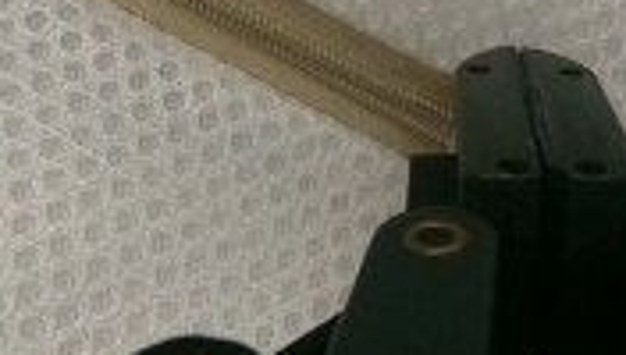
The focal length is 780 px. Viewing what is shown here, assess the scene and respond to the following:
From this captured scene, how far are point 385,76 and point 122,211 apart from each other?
36 millimetres

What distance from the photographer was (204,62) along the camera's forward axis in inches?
3.97

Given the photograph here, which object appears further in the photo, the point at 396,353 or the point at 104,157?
the point at 104,157

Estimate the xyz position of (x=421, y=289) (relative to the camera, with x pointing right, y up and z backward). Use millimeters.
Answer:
(9, -9, -61)

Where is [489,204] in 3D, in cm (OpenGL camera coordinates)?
(1.7, -0.3, -7.3)

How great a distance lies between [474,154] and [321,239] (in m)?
0.028

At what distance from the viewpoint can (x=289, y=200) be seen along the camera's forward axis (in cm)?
9.8

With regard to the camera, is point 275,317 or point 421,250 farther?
point 275,317

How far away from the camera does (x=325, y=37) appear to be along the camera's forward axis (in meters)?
0.099

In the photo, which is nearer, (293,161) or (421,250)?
(421,250)

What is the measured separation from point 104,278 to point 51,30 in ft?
0.106

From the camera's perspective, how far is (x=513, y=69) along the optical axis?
89mm

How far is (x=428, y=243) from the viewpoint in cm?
6.8

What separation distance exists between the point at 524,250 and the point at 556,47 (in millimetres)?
40

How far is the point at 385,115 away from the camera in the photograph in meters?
0.098

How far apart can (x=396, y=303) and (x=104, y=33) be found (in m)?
0.060

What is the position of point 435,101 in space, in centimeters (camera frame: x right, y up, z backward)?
(1.6, 1.0, -9.7)

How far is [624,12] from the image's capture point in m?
0.116

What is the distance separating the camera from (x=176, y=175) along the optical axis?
3.90 inches

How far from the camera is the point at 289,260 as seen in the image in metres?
0.097
